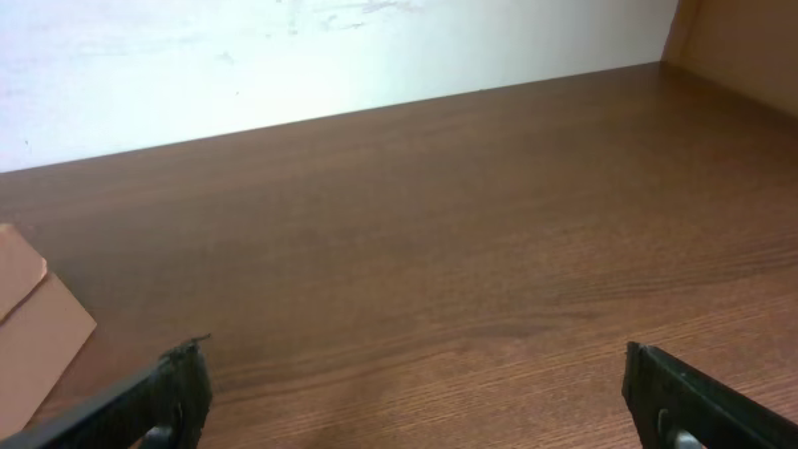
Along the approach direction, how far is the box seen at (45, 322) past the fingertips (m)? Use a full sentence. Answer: The along-axis distance from the fingertips to the box seen at (45, 322) works out to 0.151 m.
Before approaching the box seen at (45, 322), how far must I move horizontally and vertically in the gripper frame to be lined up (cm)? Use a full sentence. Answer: The sideways and vertical offset from the gripper's axis to the box seen at (45, 322) is 24.8 cm to the left and 11.4 cm down.
